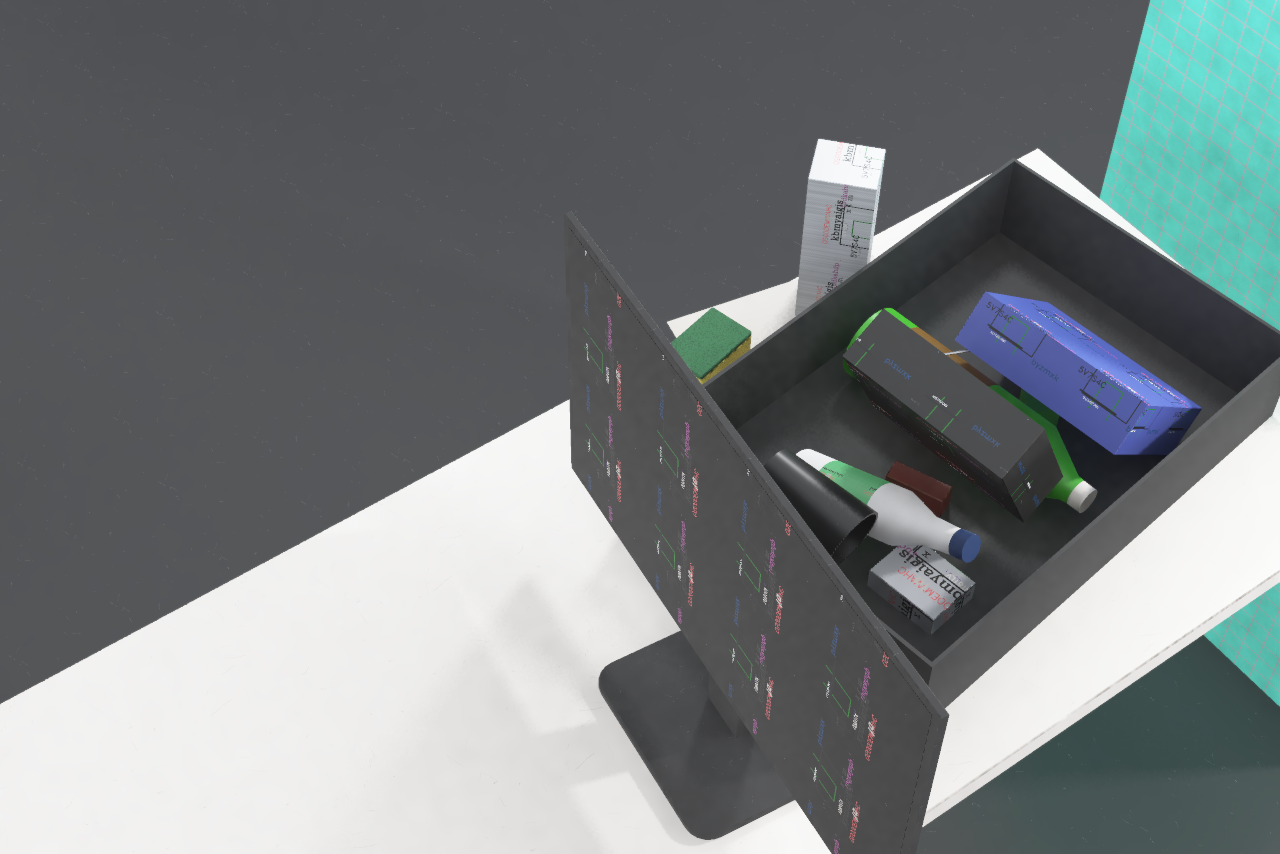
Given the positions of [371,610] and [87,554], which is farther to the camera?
[87,554]

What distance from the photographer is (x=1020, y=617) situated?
2.015 metres

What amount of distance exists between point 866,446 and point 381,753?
63.7cm

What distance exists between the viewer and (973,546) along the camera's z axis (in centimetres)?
200.7

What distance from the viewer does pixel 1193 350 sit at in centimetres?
229.2

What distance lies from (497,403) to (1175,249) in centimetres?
115.3

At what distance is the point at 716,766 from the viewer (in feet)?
6.424

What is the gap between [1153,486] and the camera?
2.082 metres

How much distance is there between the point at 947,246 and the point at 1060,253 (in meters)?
0.138

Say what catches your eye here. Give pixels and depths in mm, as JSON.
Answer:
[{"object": "sponge", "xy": [712, 344], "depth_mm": 2265}]

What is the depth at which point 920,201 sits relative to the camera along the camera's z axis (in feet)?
11.828

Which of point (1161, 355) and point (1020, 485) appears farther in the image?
point (1161, 355)

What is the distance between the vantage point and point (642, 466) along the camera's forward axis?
1.886m

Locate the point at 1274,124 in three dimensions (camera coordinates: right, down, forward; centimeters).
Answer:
(76.0, -36.2, 240.6)

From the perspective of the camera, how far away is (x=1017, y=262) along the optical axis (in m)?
2.404

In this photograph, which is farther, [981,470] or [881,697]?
[981,470]

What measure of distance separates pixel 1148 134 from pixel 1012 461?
843 millimetres

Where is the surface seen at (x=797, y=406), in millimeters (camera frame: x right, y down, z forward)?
(177, -23, 2258)
